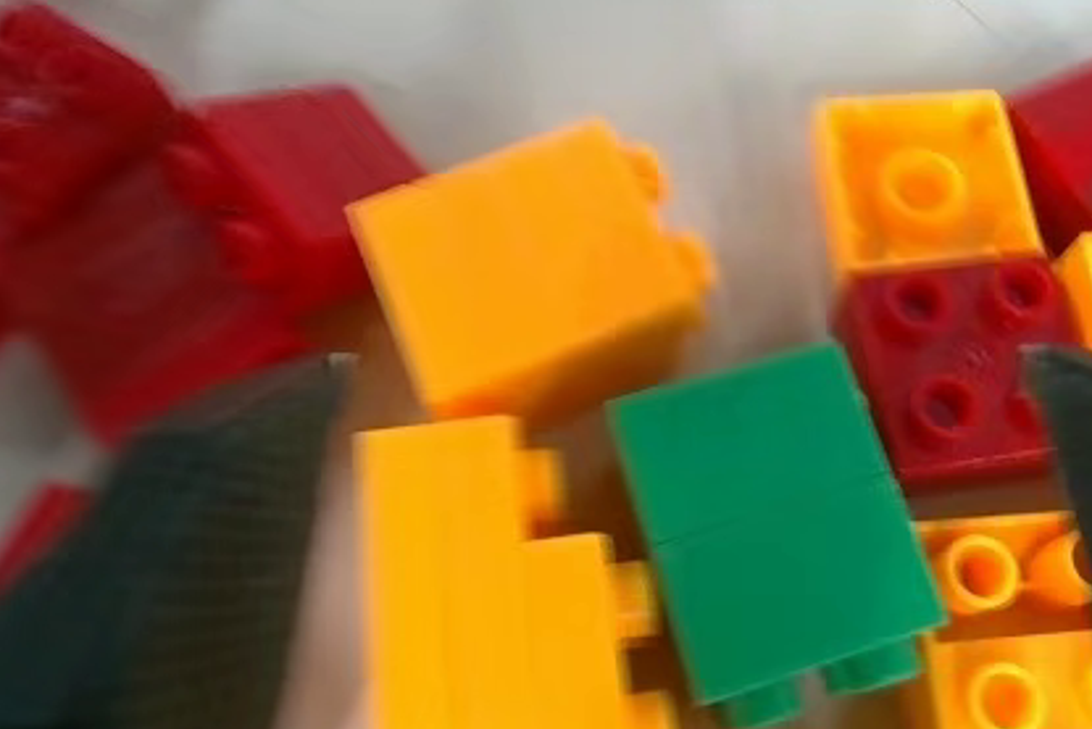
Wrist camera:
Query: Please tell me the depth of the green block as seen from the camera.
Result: Depth: 0.123 meters.
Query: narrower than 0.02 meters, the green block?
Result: Nope
